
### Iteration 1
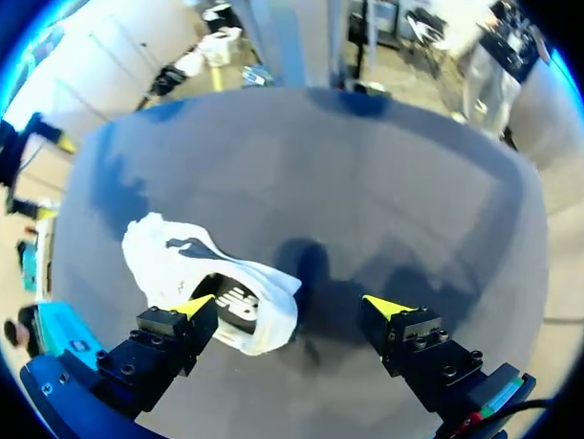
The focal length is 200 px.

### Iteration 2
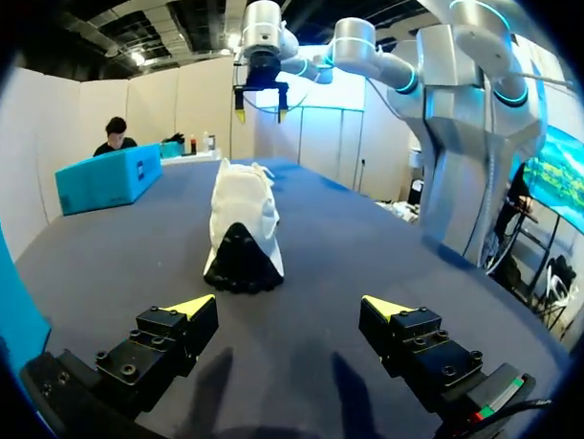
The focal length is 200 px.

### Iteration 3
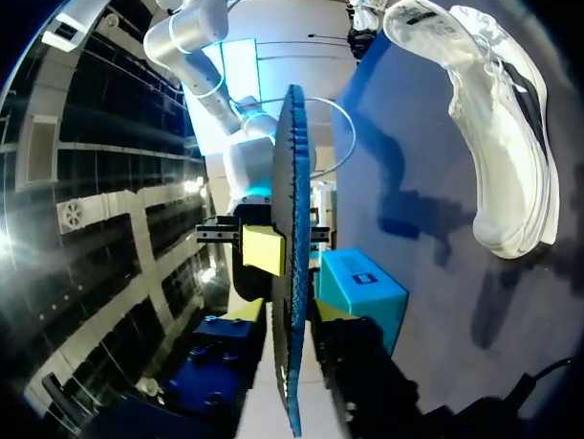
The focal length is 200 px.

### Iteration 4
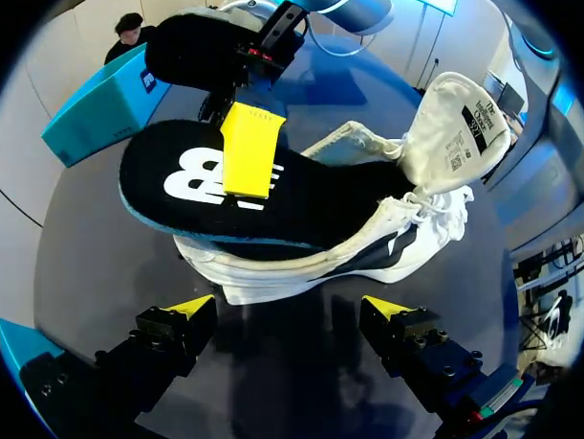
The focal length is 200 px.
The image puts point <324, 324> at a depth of 17 centimetres.
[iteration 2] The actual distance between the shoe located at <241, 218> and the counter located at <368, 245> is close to 22 centimetres.
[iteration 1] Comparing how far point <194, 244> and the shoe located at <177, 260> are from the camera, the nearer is the shoe located at <177, 260>.
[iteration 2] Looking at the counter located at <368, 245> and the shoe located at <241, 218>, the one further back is the counter.
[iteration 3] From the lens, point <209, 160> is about 208 centimetres away.
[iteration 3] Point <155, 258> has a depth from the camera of 382 centimetres.
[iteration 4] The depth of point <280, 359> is 15 centimetres.
